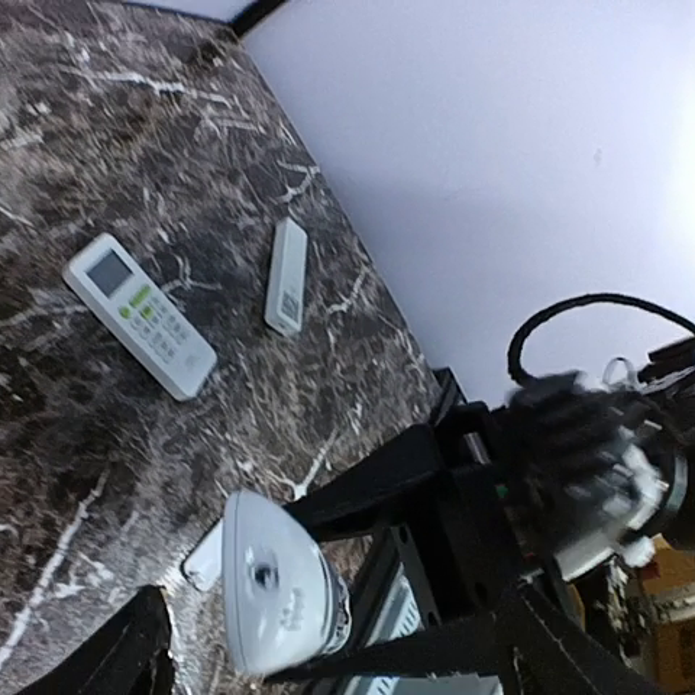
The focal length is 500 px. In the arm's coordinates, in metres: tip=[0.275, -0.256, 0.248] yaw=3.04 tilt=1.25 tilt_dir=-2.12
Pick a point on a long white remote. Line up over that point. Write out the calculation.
Long white remote: at (122, 296)
Spot straight below the gripper: (1, 599)
Offset right in the image ≈ 0.027 m
Offset up in the image ≈ 0.224 m
Image right, in the arm's axes = (cos(yaw), sin(yaw)) = (cos(3.04), sin(3.04)) = (-0.995, 0.101)
Image up, in the arm's axes = (-sin(yaw), cos(yaw)) = (-0.101, -0.995)
Move = offset right × image right + offset up × image up = 0.027 × (-0.995, 0.101) + 0.224 × (-0.101, -0.995) = (-0.049, -0.220) m
Goal = tip + move = (0.275, -0.256) + (-0.049, -0.220) = (0.226, -0.476) m
Length of the move = √((-0.049)² + (-0.220)²) = 0.225 m
Lined up before the move (within 0.02 m)? 0.225 ≥ 0.02, so no
